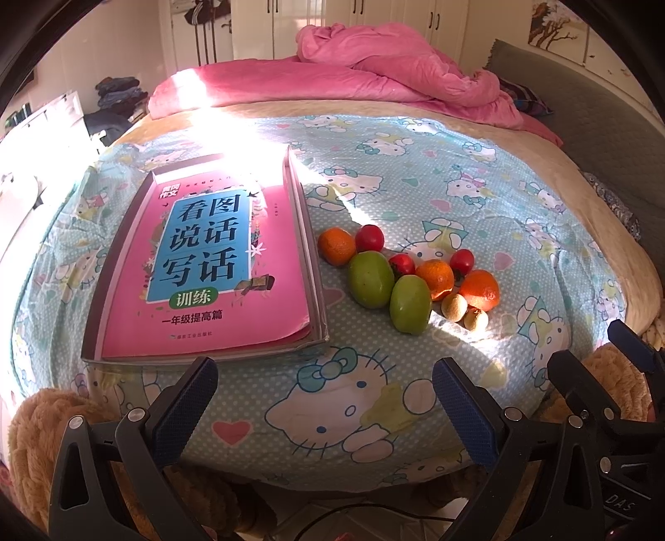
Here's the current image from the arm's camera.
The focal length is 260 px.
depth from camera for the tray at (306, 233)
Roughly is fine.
23 cm
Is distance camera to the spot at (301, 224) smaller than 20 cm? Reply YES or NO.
NO
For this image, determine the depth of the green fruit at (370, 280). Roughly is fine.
22 cm
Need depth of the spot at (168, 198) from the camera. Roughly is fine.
30 cm
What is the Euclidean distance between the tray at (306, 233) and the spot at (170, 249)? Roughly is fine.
16 cm
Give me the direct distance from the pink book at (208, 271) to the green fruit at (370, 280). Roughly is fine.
15 cm
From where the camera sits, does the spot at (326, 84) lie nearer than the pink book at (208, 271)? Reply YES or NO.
NO
